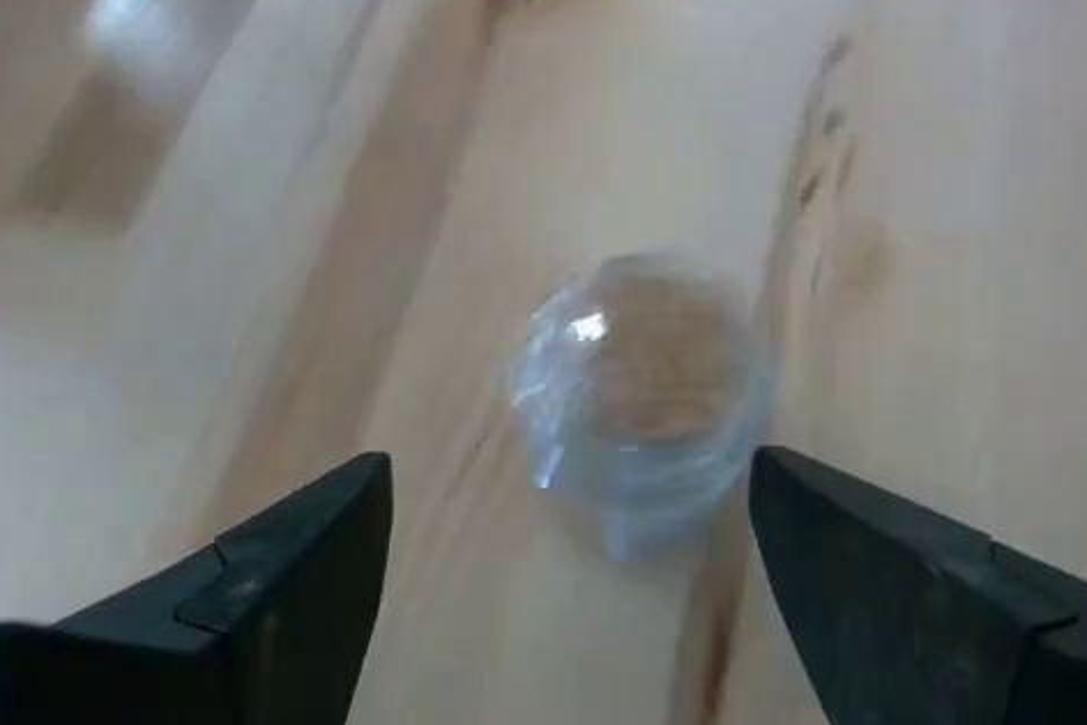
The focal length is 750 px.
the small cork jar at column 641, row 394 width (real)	5.6cm
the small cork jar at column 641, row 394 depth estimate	16.1cm
